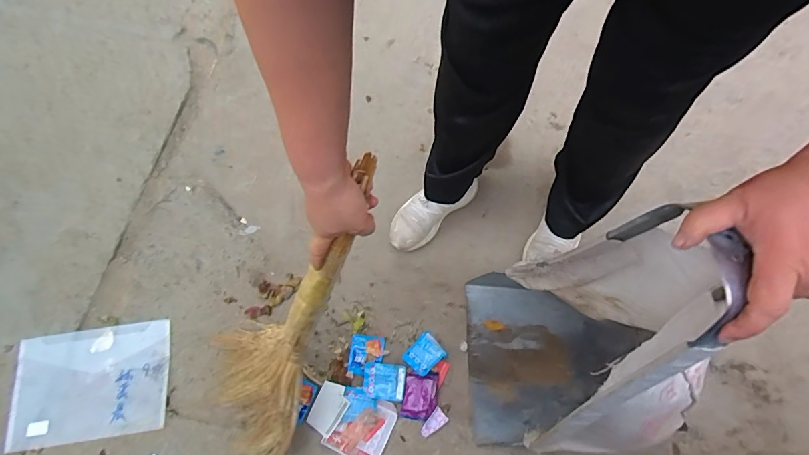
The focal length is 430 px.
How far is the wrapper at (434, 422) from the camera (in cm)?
84.8
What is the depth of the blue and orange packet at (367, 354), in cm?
90.4
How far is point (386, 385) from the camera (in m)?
0.88
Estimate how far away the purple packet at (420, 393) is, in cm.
86.8
